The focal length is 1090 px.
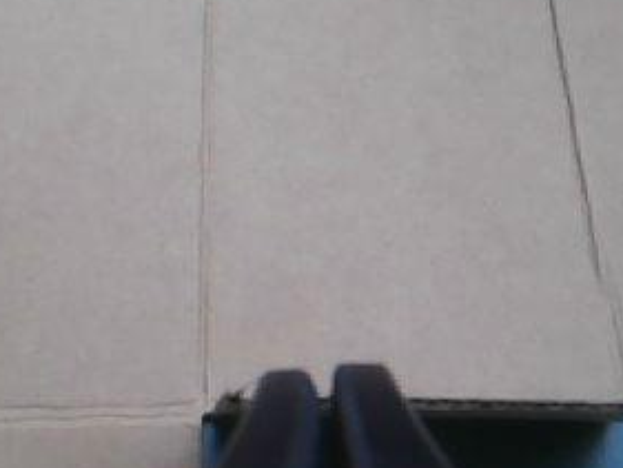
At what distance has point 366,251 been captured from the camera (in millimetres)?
264

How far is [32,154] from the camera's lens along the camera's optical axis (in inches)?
10.38

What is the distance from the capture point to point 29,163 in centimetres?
26.3

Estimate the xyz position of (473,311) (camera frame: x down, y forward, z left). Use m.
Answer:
(0.018, 0.262, -0.038)

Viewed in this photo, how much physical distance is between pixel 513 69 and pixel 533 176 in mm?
33

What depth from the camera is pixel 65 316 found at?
249 mm

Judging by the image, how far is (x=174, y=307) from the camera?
0.253 m

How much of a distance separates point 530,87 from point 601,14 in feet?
0.116

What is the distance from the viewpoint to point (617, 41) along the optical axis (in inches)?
12.10

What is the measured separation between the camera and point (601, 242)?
0.922 feet

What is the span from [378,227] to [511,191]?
4.0 cm

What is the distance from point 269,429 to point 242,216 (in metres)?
0.164

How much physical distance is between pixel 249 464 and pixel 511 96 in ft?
0.705

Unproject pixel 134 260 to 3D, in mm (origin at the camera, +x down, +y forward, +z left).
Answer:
(6, 256, 41)

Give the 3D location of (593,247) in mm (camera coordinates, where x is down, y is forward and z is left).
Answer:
(3, 279, -71)

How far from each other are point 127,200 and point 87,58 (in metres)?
0.044

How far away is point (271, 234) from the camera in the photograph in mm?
262

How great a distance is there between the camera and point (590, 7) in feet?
1.019
